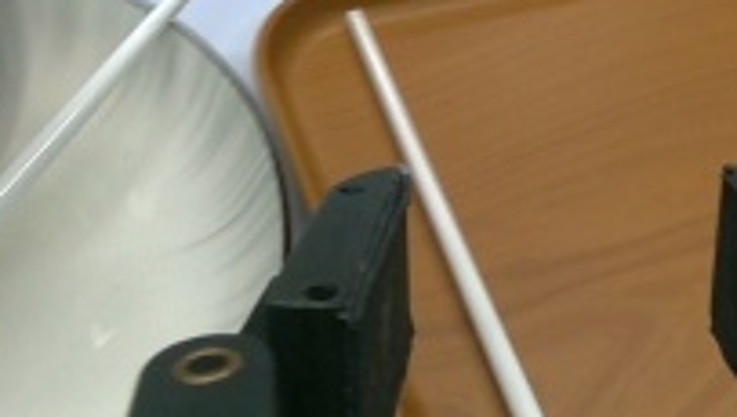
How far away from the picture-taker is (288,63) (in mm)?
226

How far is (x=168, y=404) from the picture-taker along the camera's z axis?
6.7cm

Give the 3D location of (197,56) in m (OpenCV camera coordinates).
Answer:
(-0.039, -0.036, 0.192)

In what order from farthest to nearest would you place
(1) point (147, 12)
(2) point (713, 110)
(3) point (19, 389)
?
(2) point (713, 110)
(1) point (147, 12)
(3) point (19, 389)

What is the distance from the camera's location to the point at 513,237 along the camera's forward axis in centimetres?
19.5

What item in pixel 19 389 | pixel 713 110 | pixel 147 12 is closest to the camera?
pixel 19 389

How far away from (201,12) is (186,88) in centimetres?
5.6

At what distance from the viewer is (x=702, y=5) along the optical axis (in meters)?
0.25

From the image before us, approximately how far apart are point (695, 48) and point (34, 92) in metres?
0.19

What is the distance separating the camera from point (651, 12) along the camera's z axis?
0.813 ft

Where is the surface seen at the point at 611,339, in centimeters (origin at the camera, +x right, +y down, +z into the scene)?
(5.7, 3.0, 17.8)

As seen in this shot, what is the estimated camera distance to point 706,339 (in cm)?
17.8

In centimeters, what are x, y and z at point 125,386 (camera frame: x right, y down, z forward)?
(-4.8, 3.6, 16.7)

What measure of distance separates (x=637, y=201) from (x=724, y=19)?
9.0cm

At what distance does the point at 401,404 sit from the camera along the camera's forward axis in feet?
0.56

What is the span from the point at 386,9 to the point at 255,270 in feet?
0.36

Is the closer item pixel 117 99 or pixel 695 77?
pixel 117 99

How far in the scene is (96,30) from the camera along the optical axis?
203 mm

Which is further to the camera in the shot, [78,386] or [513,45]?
[513,45]

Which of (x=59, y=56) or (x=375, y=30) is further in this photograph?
(x=375, y=30)

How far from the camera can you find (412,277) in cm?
18.7

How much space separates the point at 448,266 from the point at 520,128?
51 mm

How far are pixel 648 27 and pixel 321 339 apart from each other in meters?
0.21
